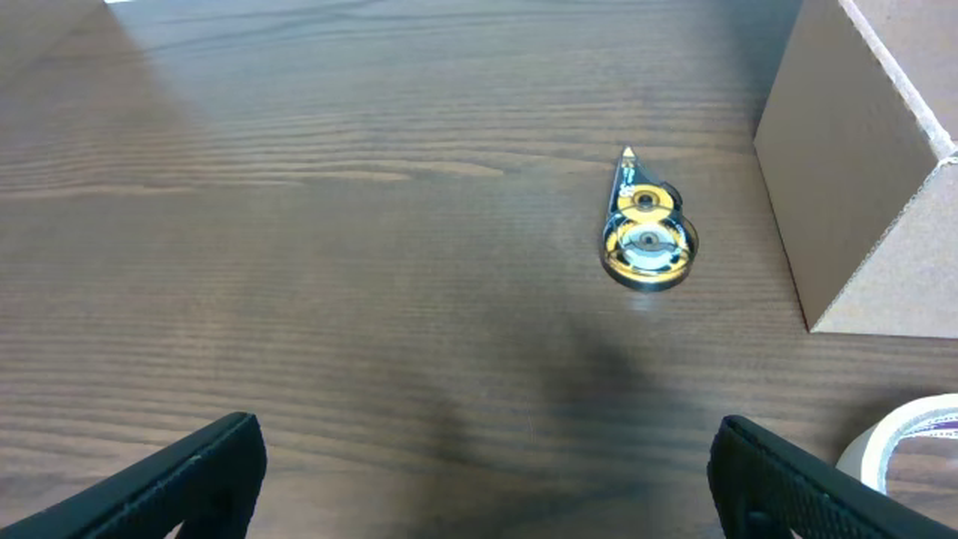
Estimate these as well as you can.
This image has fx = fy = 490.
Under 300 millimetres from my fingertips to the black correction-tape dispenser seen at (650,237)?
yes
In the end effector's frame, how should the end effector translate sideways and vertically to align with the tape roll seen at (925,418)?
right 156 millimetres, then down 49 millimetres
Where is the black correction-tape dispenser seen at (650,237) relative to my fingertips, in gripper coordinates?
right 85 millimetres, then down 21 millimetres, then forward 158 millimetres
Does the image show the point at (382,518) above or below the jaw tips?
below
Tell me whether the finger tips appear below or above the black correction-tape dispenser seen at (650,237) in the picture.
below
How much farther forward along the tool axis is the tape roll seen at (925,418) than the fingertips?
58 millimetres
